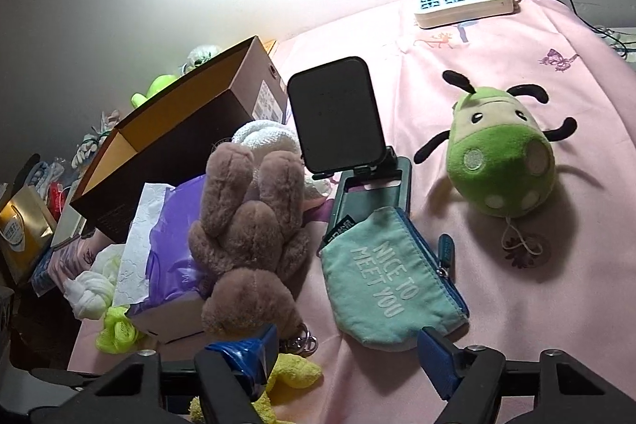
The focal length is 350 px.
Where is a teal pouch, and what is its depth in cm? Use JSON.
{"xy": [388, 288], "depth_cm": 23.8}
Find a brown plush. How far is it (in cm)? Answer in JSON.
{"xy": [252, 245], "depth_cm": 25.3}
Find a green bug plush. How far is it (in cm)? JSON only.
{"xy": [500, 158], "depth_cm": 20.3}
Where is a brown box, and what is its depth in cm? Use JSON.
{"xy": [165, 141], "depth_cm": 34.8}
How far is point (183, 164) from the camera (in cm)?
37.9
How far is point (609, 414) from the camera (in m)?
0.051
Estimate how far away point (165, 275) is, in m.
0.266
